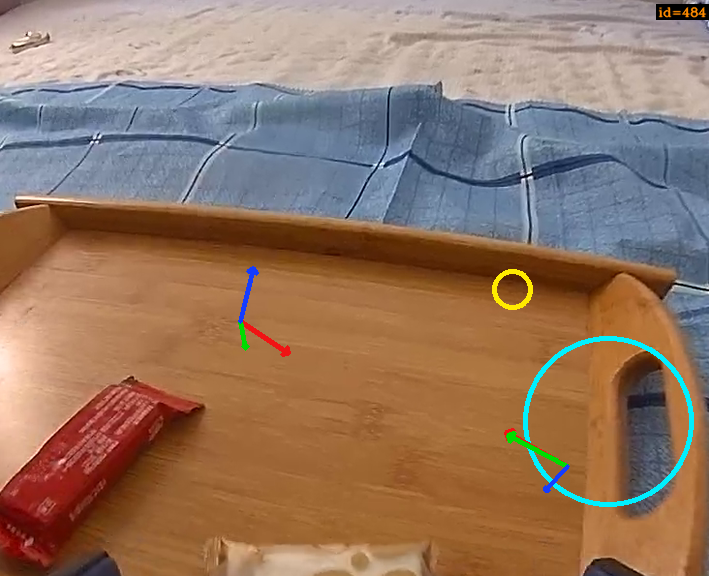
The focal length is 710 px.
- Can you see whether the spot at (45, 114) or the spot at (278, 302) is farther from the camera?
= spot at (45, 114)
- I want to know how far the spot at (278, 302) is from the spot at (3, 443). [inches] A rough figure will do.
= 6
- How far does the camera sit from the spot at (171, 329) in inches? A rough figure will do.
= 13
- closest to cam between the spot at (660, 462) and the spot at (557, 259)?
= spot at (660, 462)
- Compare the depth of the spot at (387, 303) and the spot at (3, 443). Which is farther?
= spot at (387, 303)
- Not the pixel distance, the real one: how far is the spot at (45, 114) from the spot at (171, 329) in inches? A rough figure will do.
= 15
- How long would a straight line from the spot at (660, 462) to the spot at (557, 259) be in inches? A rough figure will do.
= 5
